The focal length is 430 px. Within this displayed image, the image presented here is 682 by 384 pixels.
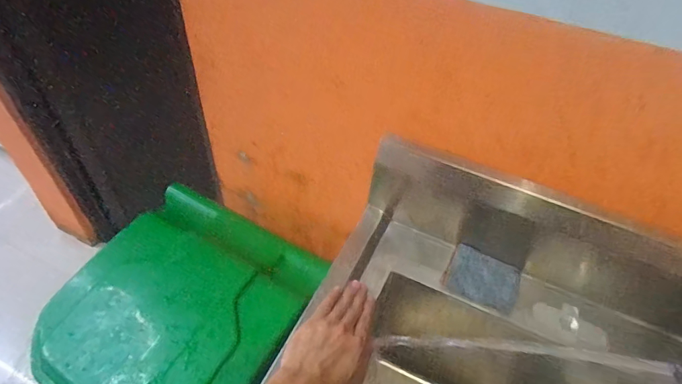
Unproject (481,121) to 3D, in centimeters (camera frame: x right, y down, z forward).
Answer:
(18.1, -9.1, 55.5)

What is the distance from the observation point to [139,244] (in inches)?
30.05

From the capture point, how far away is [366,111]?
2.048 ft

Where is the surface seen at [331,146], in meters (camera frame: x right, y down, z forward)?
(-0.016, -0.077, 0.722)

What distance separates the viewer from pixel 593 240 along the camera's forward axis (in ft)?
1.992

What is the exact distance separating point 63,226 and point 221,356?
1.278 meters

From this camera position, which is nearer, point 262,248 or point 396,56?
point 396,56

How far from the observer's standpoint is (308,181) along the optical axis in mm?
810

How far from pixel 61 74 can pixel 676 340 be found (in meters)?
1.534

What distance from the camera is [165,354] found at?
643mm

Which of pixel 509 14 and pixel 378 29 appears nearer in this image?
pixel 509 14

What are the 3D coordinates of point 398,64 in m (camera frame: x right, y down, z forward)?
(0.074, -0.165, 0.556)

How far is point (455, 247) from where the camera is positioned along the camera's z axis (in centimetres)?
65.2

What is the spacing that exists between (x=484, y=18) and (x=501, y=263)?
1.134ft

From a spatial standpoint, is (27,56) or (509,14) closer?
(509,14)

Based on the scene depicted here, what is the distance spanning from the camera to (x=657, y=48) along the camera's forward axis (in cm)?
42.0

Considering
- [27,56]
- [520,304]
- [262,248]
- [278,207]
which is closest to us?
[520,304]

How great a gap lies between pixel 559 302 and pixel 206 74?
0.656m

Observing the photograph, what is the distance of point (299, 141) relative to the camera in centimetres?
75.9

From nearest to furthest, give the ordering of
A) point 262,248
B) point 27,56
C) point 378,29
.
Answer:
point 378,29 → point 262,248 → point 27,56

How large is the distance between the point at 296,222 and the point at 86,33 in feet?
2.996

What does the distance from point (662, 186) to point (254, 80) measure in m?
0.578

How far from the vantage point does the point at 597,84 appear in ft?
1.519
